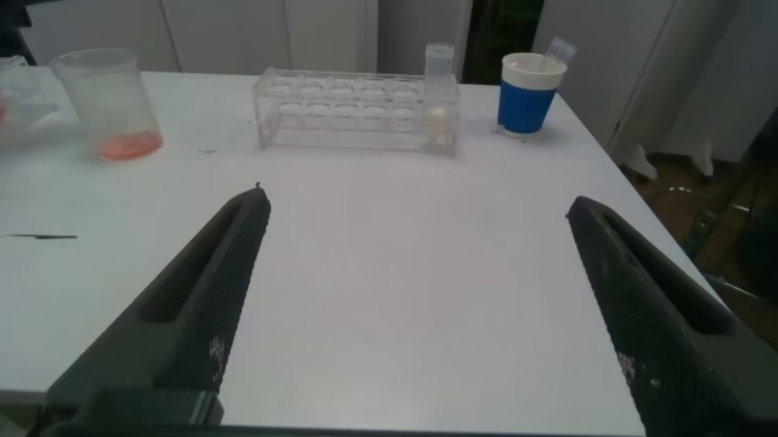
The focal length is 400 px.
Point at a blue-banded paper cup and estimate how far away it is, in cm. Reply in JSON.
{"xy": [533, 72], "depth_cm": 46.2}
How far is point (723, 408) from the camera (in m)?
0.063
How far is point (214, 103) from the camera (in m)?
0.577
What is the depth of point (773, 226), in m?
1.243
